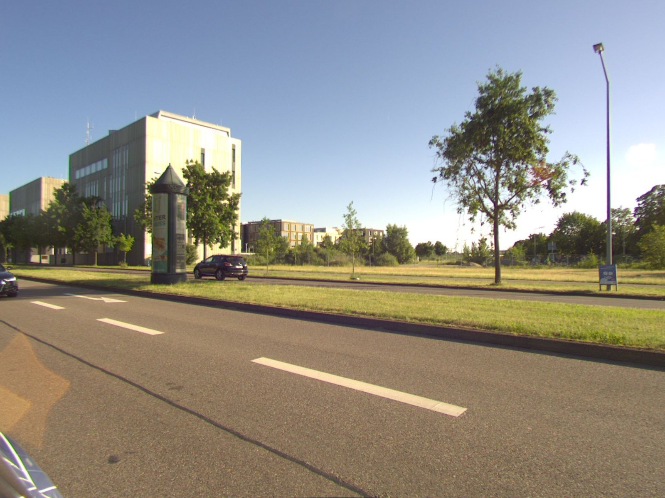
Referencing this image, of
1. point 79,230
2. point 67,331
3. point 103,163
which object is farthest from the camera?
point 103,163

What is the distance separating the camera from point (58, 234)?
226 feet

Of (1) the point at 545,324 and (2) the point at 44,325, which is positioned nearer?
(1) the point at 545,324

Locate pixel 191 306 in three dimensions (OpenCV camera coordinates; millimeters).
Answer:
(-4181, 1681, 12439)

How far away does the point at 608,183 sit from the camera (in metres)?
18.6

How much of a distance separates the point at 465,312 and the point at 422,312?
2.92ft

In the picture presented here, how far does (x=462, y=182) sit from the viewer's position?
24.0 meters

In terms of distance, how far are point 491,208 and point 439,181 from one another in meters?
3.53

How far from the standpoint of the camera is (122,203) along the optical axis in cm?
7293

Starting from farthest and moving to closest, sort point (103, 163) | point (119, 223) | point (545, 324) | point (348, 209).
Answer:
point (103, 163) → point (119, 223) → point (348, 209) → point (545, 324)

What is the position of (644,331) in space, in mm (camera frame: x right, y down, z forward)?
(4808, 1239, 6279)

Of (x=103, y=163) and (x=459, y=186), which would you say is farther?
(x=103, y=163)

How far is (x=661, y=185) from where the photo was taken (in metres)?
76.6

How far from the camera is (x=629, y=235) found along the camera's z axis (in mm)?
78203

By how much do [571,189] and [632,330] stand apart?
618 inches

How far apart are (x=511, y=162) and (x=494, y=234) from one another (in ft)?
13.5

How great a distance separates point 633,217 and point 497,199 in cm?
7472

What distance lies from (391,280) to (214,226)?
17953 mm

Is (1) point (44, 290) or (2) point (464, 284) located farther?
(2) point (464, 284)

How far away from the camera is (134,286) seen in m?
19.4

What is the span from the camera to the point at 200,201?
130 ft

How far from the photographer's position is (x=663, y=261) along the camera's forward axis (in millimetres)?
46766

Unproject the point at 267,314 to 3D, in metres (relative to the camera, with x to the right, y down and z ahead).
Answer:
(-1.59, 1.58, 10.30)
